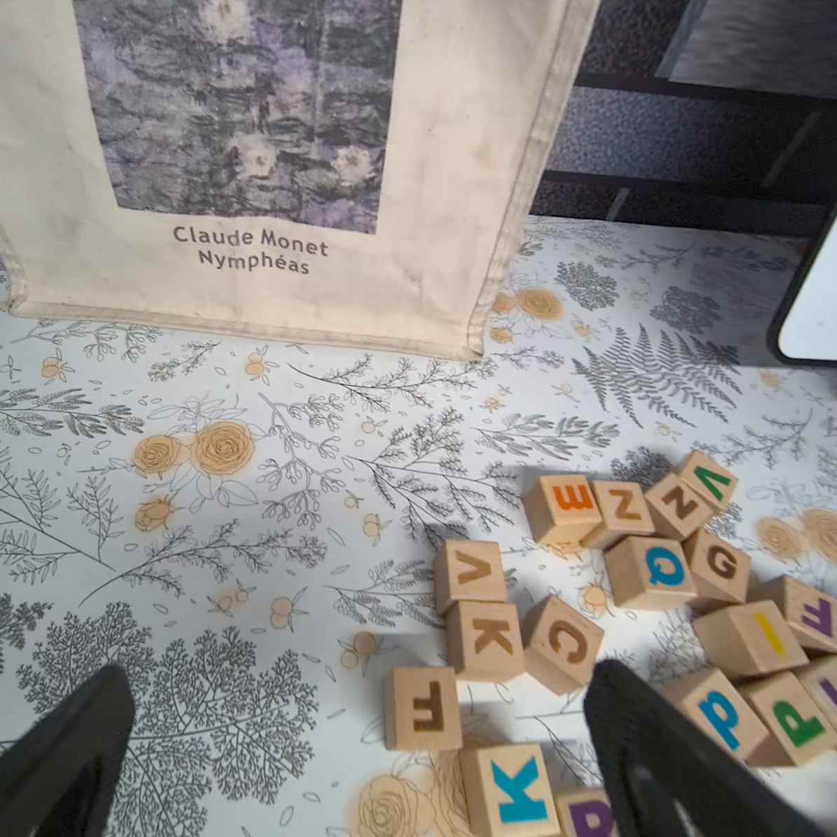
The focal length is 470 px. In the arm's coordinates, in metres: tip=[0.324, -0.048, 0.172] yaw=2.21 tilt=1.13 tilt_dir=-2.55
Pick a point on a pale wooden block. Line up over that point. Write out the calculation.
Pale wooden block: pixel (424, 725)
Where the gripper would land: (323, 754)
Error right in the image ≈ 0.043 m
Error up in the image ≈ 0.008 m
Image right, in the arm's axes = (cos(yaw), sin(yaw)) = (cos(2.21), sin(2.21)) = (-0.597, 0.803)
Image up, in the arm's axes = (-sin(yaw), cos(yaw)) = (-0.803, -0.597)
Move = error right · image right + error up · image up = 0.043 · (-0.597, 0.803) + 0.008 · (-0.803, -0.597) = (-0.032, 0.030) m
New position = tip + move = (0.324, -0.048) + (-0.032, 0.030) = (0.292, -0.018) m
Length of the move = √((-0.032)² + 0.030²) = 0.044 m
Lined up to begin with (within 0.02 m)? 0.044 ≥ 0.02, so no
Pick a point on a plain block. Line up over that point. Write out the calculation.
Plain block: pixel (563, 637)
Where the gripper would land: (323, 754)
Error right in the image ≈ 0.116 m
Error up in the image ≈ 0.042 m
Image right, in the arm's axes = (cos(yaw), sin(yaw)) = (cos(2.21), sin(2.21)) = (-0.597, 0.803)
Image up, in the arm's axes = (-sin(yaw), cos(yaw)) = (-0.803, -0.597)
Move = error right · image right + error up · image up = 0.116 · (-0.597, 0.803) + 0.042 · (-0.803, -0.597) = (-0.103, 0.068) m
New position = tip + move = (0.324, -0.048) + (-0.103, 0.068) = (0.221, 0.020) m
Length of the move = √((-0.103)² + 0.068²) = 0.123 m
Lined up to begin with (within 0.02 m)? 0.123 ≥ 0.02, so no
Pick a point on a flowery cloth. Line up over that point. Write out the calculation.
Flowery cloth: pixel (182, 507)
Where the gripper would land: (323, 754)
Error right in the image ≈ -0.088 m
Error up in the image ≈ 0.116 m
Image right, in the arm's axes = (cos(yaw), sin(yaw)) = (cos(2.21), sin(2.21)) = (-0.597, 0.803)
Image up, in the arm's axes = (-sin(yaw), cos(yaw)) = (-0.803, -0.597)
Move = error right · image right + error up · image up = -0.088 · (-0.597, 0.803) + 0.116 · (-0.803, -0.597) = (-0.041, -0.140) m
New position = tip + move = (0.324, -0.048) + (-0.041, -0.140) = (0.283, -0.188) m
Length of the move = √((-0.041)² + (-0.140)²) = 0.146 m
Lined up to begin with (within 0.02 m)? 0.146 ≥ 0.02, so no
